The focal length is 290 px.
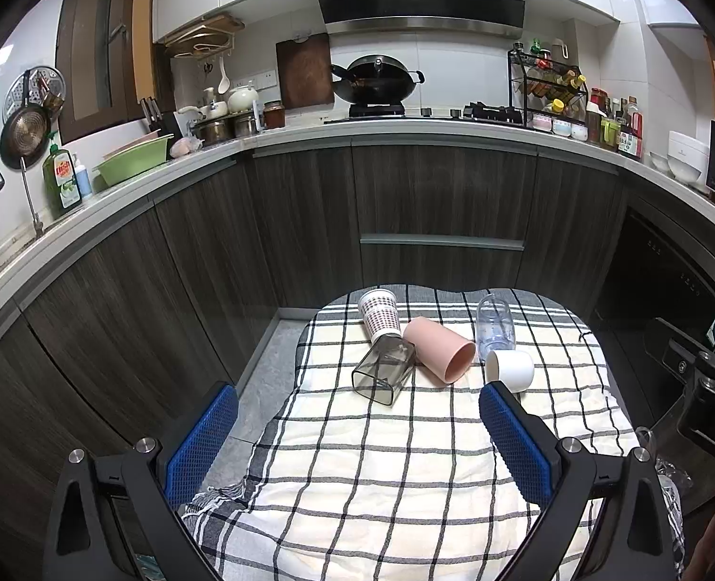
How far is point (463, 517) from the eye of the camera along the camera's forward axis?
10.00 inches

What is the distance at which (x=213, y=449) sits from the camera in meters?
0.079

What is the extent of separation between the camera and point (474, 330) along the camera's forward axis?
525 mm

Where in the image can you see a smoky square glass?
(382, 371)

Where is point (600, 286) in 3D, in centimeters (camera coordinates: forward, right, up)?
(88.8, 99.6, 2.8)

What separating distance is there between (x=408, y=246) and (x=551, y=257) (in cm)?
55.7

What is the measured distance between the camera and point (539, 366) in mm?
430

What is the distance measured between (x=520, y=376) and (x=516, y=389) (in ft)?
0.074

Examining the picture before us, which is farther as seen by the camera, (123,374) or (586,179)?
(586,179)

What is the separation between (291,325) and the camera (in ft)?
4.286

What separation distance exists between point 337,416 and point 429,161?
0.767m

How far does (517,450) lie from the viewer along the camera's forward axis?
0.234 feet

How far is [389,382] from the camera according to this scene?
1.354ft

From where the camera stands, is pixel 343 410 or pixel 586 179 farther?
pixel 586 179

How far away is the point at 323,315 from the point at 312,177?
1.786 ft

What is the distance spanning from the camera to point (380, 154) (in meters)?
0.839

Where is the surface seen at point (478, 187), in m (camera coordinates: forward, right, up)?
(0.843, 0.390, 0.335)

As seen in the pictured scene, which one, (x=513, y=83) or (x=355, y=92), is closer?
(x=355, y=92)
